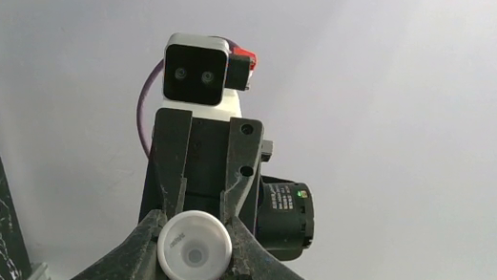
Any idea how wide the white cap at [195, 247] is?
21 mm

